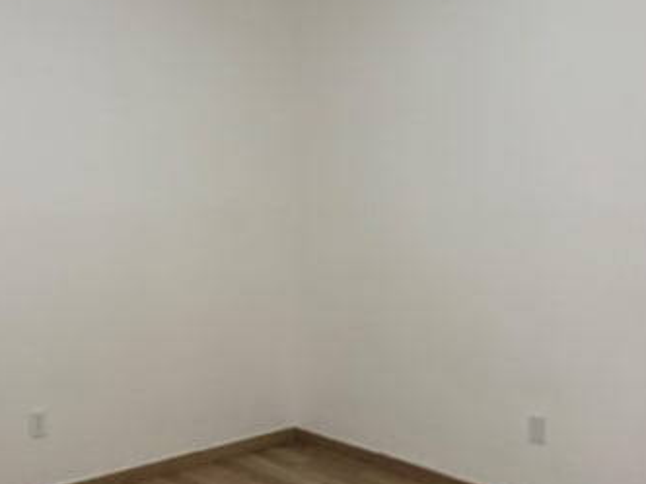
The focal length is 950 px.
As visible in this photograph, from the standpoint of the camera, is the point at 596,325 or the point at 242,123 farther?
the point at 242,123

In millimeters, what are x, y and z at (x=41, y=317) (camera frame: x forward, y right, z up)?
(3852, -1162, -313)

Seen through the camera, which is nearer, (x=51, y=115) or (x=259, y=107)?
(x=51, y=115)

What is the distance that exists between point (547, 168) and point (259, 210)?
1.50 m

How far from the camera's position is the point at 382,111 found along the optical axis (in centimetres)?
428

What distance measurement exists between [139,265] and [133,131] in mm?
588

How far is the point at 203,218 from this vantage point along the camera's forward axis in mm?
4390

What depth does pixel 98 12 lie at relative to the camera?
3.98 metres

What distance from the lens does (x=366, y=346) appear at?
14.6ft

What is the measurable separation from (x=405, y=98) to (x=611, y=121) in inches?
39.4

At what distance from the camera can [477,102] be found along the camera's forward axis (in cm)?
389

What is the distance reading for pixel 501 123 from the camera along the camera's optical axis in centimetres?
381

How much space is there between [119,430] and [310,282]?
119 cm

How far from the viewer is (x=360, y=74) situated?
437 centimetres

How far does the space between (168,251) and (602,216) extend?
188cm

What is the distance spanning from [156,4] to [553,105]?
1.77 meters

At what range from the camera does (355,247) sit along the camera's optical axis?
4463mm

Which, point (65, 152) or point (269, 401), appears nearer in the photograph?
point (65, 152)

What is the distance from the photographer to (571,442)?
12.0ft

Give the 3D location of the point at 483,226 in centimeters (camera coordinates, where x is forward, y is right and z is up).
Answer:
(390, 65, 6)

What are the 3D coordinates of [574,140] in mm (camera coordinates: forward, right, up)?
(3573, 926, 371)
